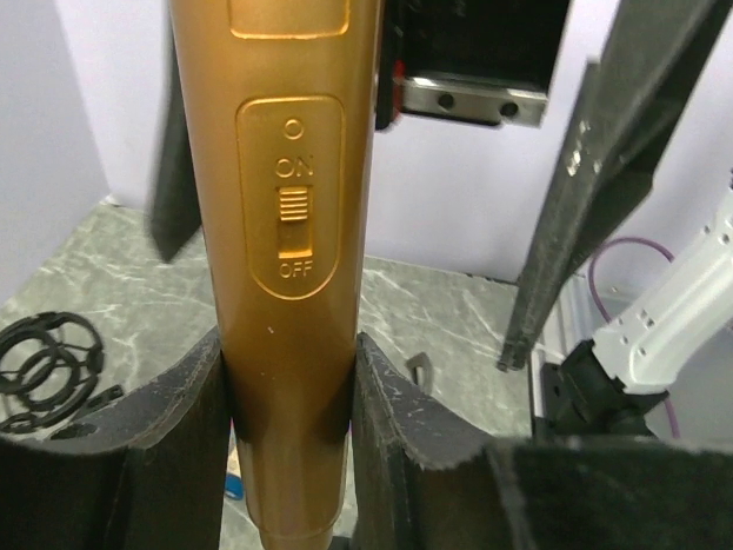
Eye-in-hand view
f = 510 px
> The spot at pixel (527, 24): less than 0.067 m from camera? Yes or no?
No.
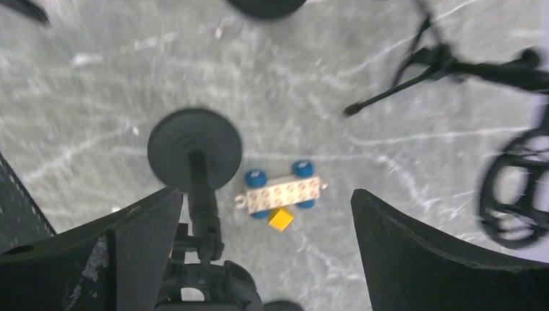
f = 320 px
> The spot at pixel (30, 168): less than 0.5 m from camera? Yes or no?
Yes.
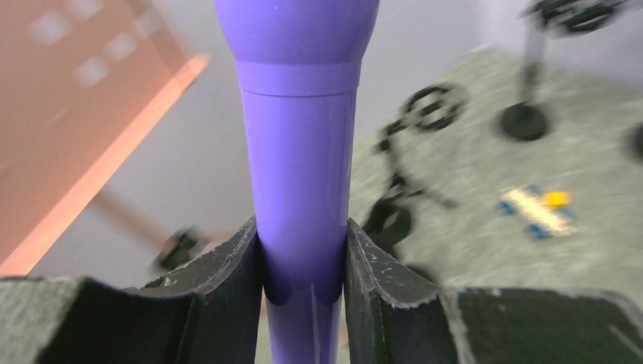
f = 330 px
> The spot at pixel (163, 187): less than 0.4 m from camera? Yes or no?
No.
